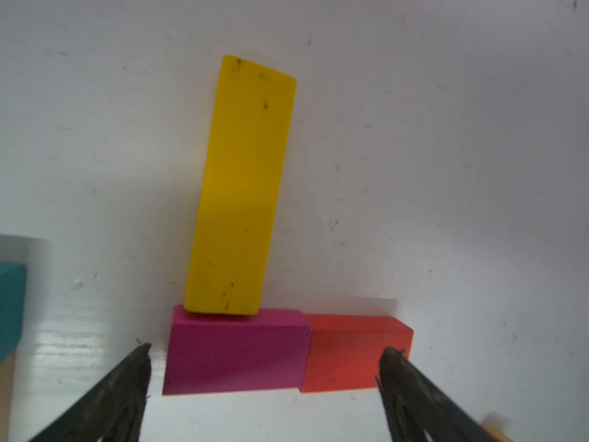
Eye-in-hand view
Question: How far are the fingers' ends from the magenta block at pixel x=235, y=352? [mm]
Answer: About 18 millimetres

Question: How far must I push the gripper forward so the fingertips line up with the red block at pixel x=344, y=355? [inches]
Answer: About 0.8 inches

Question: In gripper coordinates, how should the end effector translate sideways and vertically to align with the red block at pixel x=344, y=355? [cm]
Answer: Right 3.7 centimetres / down 2.2 centimetres

